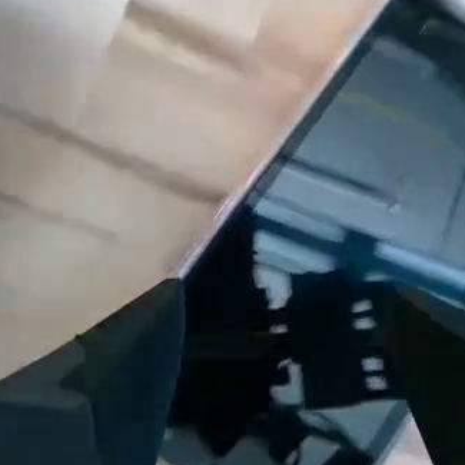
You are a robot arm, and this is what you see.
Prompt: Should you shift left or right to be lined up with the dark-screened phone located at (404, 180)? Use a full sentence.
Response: In the photo, the dark-screened phone located at (404, 180) is found to the right of the gripper.

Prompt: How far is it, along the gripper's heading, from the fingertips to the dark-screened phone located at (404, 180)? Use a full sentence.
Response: In the pointing direction, the distance still to close between the jaws and the dark-screened phone located at (404, 180) is 39 mm.

